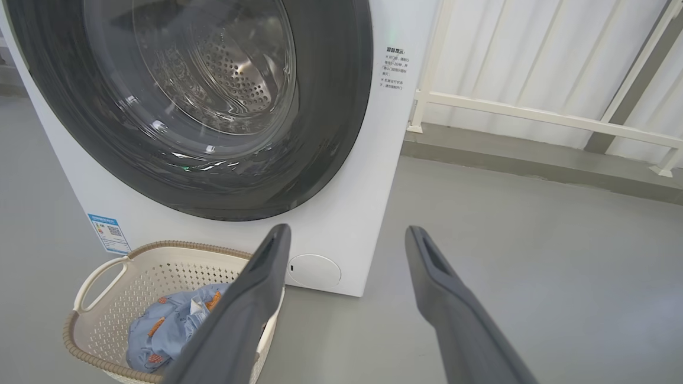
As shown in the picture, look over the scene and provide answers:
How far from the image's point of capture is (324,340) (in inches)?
21.58

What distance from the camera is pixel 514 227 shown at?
0.914 metres

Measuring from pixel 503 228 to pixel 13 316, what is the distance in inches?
46.55

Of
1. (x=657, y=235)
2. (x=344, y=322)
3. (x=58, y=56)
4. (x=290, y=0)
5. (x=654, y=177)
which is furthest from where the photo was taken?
(x=654, y=177)

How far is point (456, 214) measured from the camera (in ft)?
3.082

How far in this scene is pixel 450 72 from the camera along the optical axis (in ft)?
3.855

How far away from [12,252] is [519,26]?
1.640 metres

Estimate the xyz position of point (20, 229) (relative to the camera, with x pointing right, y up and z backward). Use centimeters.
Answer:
(-78.9, -9.3, -67.4)

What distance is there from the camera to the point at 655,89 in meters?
1.096

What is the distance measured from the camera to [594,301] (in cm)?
69.6

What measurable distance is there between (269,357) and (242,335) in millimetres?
521

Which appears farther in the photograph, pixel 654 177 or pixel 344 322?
pixel 654 177

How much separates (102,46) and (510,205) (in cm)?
114.2

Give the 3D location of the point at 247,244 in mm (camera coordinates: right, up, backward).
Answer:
(-177, -98, -549)

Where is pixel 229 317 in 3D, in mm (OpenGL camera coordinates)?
(-25, -29, -66)

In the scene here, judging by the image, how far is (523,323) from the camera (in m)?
0.628

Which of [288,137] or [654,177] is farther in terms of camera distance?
[654,177]

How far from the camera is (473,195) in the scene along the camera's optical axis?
104.8 centimetres

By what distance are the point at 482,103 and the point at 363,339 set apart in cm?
104.3

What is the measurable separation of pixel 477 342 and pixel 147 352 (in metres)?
0.497

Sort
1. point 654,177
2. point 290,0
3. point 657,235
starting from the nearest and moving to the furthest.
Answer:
point 290,0, point 657,235, point 654,177

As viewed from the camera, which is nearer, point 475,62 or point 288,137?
point 288,137

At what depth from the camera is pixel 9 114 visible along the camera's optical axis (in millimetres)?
1162
